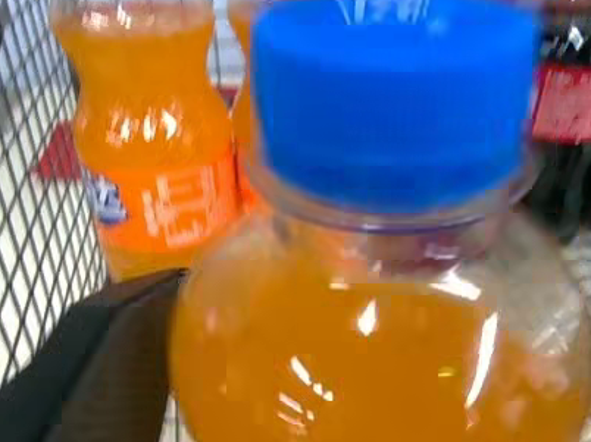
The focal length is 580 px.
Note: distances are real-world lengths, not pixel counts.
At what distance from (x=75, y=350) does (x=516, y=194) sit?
0.054m

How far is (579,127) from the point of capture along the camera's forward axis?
0.796ft

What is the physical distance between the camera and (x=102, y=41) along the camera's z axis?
0.202 meters

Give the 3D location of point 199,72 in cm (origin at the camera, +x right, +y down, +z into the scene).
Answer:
(-3.6, -5.6, 22.3)

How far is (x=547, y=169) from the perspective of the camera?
256 millimetres

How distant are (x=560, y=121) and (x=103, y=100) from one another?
18.5cm

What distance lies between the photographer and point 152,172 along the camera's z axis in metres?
0.220

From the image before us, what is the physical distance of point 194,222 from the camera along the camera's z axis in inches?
9.23

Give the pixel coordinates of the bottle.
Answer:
(381, 370)

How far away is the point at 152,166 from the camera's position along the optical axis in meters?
0.220

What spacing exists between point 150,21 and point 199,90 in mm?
30

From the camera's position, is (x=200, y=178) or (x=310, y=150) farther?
(x=200, y=178)

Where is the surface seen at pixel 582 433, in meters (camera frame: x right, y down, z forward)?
(0.041, 0.031, 0.079)

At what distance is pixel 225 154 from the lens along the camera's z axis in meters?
0.232

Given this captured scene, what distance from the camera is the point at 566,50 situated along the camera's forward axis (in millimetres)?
233

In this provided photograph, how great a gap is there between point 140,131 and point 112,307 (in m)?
0.151
